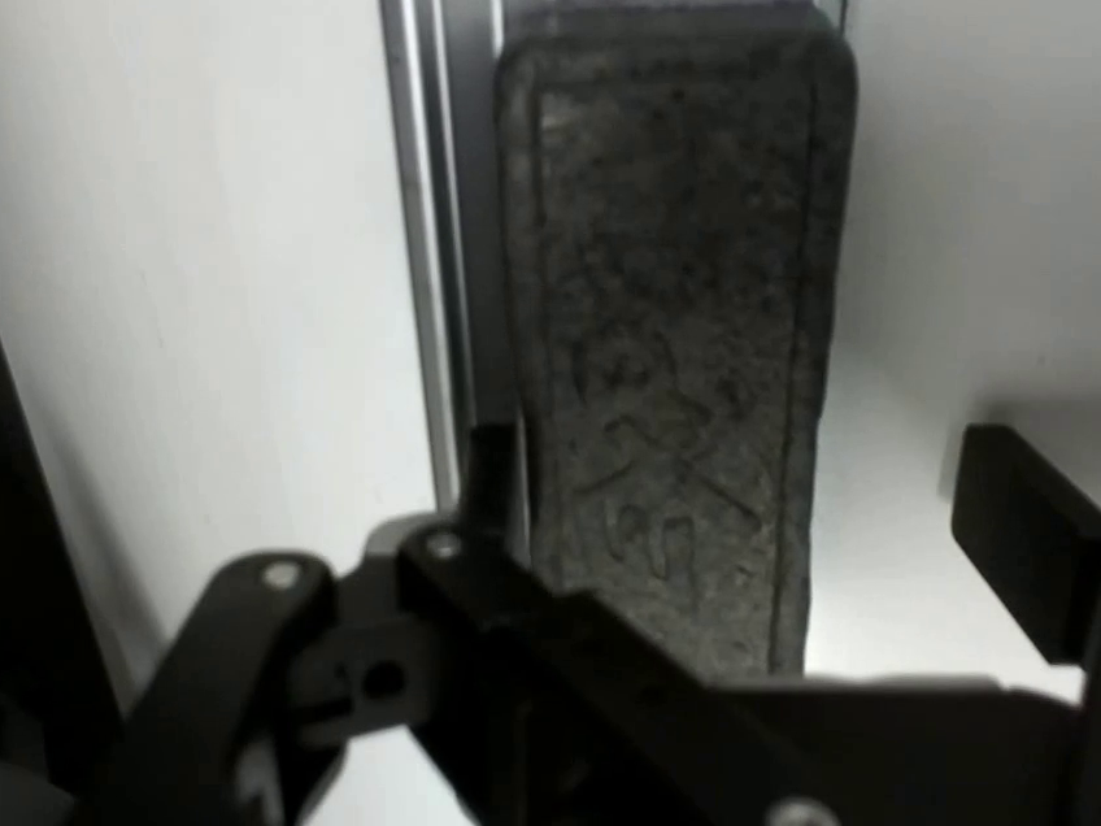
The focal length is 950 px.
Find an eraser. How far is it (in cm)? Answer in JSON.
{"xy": [675, 282], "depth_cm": 13.8}
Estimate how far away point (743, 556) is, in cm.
15.9
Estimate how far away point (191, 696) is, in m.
0.091
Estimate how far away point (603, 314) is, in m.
0.140
